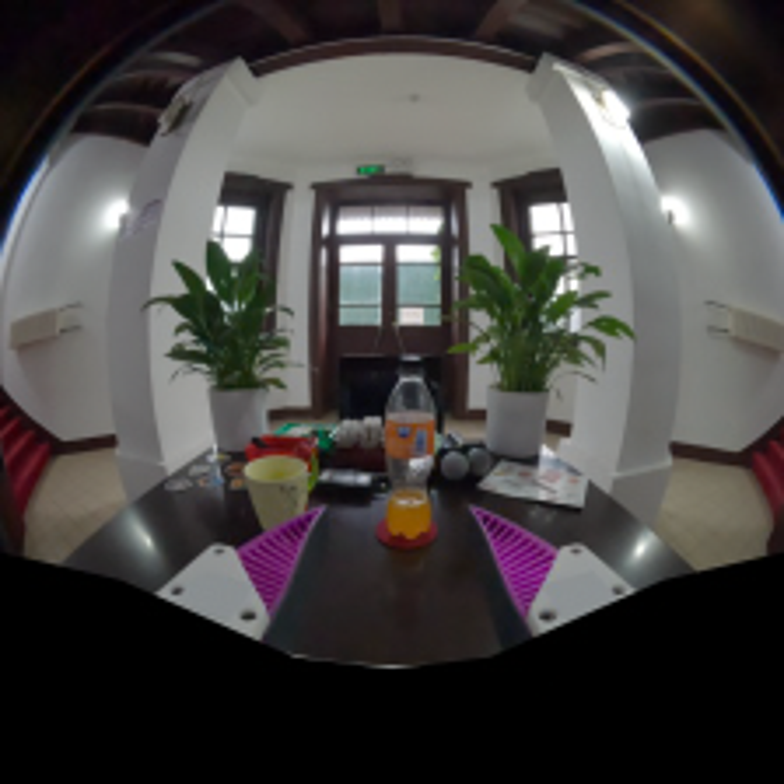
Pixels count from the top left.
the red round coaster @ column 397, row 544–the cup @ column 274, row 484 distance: 7.1 inches
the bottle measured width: 2.1 inches
